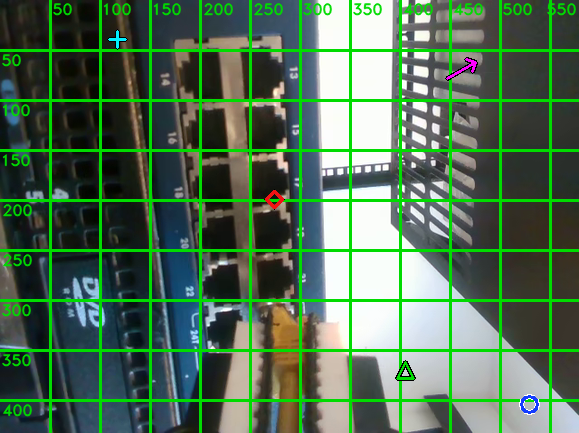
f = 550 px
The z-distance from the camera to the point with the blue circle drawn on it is 2471 millimeters.
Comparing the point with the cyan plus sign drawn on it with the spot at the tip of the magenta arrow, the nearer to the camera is the point with the cyan plus sign drawn on it.
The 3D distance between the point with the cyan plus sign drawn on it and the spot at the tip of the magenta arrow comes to 305 millimeters.
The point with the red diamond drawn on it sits 144 millimeters from the camera.
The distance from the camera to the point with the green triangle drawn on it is 2187 millimeters.
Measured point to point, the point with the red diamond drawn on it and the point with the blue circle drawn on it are 2689 millimeters apart.
